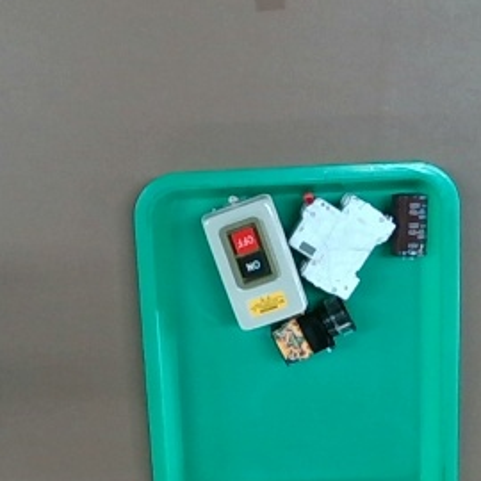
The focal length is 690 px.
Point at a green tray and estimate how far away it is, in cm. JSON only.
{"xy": [271, 453], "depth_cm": 62.4}
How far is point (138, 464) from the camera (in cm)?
63.1
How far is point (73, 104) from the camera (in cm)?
57.6
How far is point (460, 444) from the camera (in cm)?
61.9
